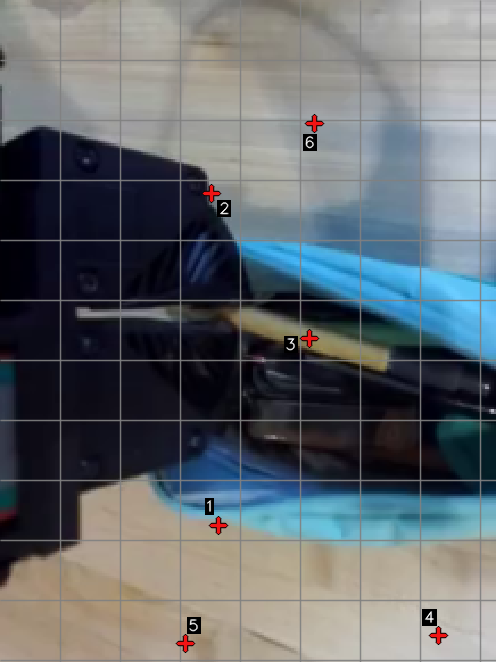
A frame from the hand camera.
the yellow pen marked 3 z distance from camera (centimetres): 18
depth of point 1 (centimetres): 31
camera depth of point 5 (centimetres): 32
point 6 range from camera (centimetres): 26
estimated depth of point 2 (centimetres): 29
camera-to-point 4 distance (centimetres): 27
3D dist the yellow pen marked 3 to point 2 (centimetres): 14
